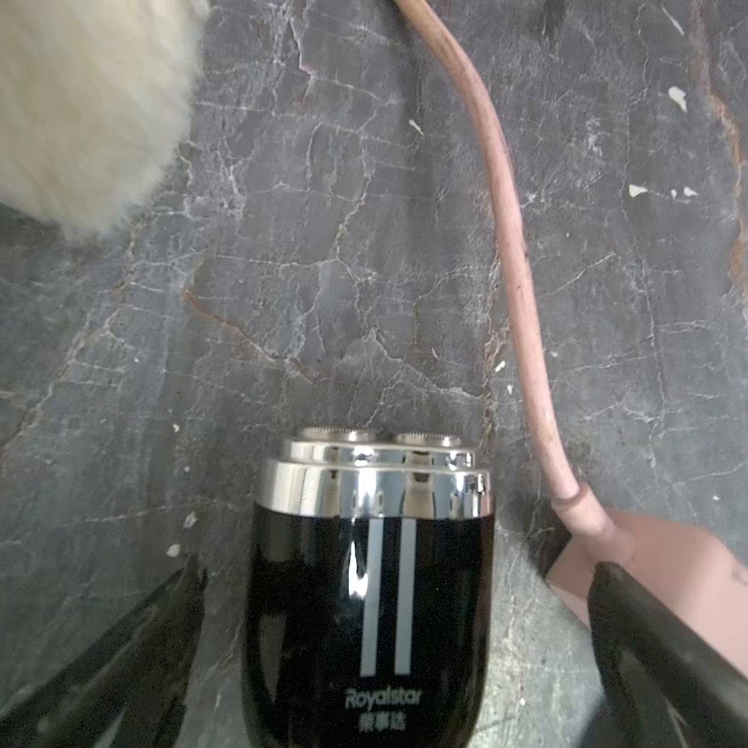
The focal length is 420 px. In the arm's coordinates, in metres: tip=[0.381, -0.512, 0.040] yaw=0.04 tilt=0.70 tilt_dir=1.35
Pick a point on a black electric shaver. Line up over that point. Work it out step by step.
Black electric shaver: at (367, 611)
Spot straight below the gripper: (396, 593)
Gap right in the picture: about -0.009 m
Gap up in the picture: about 0.003 m
Picture right, in the arm's axes = (cos(yaw), sin(yaw)) = (cos(0.04), sin(0.04)) = (0.999, 0.040)
Picture up, in the arm's axes = (-sin(yaw), cos(yaw)) = (-0.040, 0.999)
Move = gap right * picture right + gap up * picture up = -0.009 * (0.999, 0.040) + 0.003 * (-0.040, 0.999) = (-0.009, 0.003) m
Goal = tip + move = (0.381, -0.512) + (-0.009, 0.003) = (0.372, -0.509) m
Length of the move = sqrt((-0.009)^2 + 0.003^2) = 0.009 m
Lined up before moving (within 0.02 m)? 0.009 < 0.02, so yes
